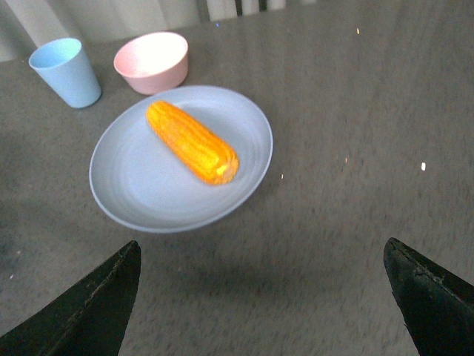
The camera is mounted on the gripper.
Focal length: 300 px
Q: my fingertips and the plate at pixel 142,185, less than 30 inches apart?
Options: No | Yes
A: Yes
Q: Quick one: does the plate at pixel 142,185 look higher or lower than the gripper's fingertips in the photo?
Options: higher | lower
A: higher
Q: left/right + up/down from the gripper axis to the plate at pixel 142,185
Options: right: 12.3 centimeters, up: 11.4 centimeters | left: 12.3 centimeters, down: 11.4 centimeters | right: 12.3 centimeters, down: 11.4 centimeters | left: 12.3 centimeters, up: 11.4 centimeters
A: left: 12.3 centimeters, down: 11.4 centimeters
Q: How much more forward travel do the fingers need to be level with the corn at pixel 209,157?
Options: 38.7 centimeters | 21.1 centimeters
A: 21.1 centimeters
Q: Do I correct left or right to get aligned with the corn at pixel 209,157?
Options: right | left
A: left
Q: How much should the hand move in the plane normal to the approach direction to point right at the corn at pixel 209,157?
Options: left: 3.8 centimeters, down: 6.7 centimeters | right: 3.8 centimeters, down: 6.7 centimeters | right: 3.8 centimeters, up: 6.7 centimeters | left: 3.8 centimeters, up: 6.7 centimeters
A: left: 3.8 centimeters, down: 6.7 centimeters
